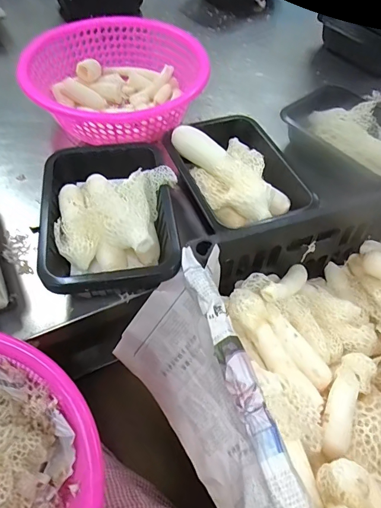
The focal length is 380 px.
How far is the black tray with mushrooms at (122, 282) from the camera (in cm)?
47.6
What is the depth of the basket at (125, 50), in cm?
61.7
